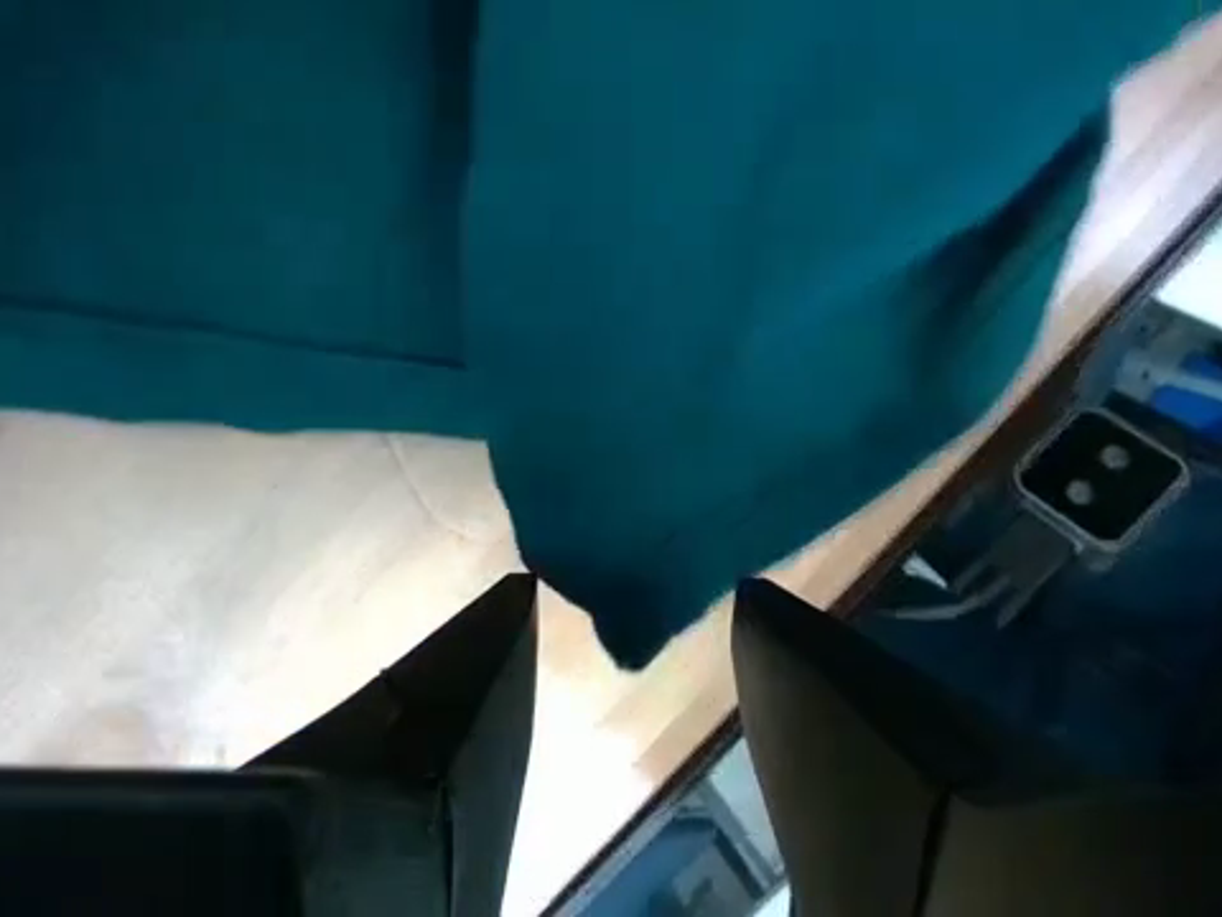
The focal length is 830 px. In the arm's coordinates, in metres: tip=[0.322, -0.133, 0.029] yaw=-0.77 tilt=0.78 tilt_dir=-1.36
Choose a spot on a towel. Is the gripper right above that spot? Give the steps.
Towel: pixel (612, 607)
Going straight down, the gripper lands at: (501, 491)
Offset right in the image ≈ 0.011 m
Offset up in the image ≈ -0.021 m
Image right, in the arm's axes = (cos(yaw), sin(yaw)) = (cos(-0.77), sin(-0.77)) = (0.718, -0.696)
Image up, in the arm's axes = (-sin(yaw), cos(yaw)) = (0.696, 0.718)
Move = offset right × image right + offset up × image up = 0.011 × (0.718, -0.696) + (-0.021) × (0.696, 0.718) = (-0.007, -0.023) m
Goal = tip + move = (0.322, -0.133) + (-0.007, -0.023) = (0.315, -0.156) m
Length of the move = √((-0.007)² + (-0.023)²) = 0.024 m
Lined up (within 0.02 m)? 0.024 ≥ 0.02, so no
